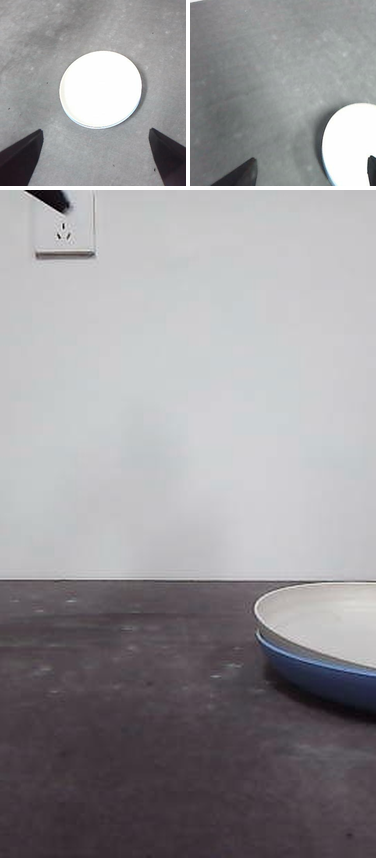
whats the distance gripper tips -> the white plate seen at [370, 150]
Use cm. Around 37.6 centimeters.
